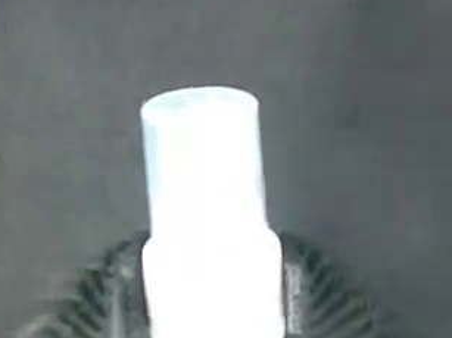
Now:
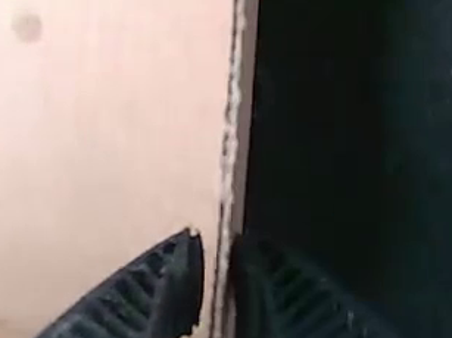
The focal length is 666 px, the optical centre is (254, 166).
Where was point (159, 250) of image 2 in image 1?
moved
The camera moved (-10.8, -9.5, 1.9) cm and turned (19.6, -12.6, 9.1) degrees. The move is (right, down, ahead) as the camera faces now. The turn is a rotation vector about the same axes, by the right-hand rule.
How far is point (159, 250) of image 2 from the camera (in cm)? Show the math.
Match in image 1: it moved, so can't triangulate
Estimated depth ≈ 12.3 cm
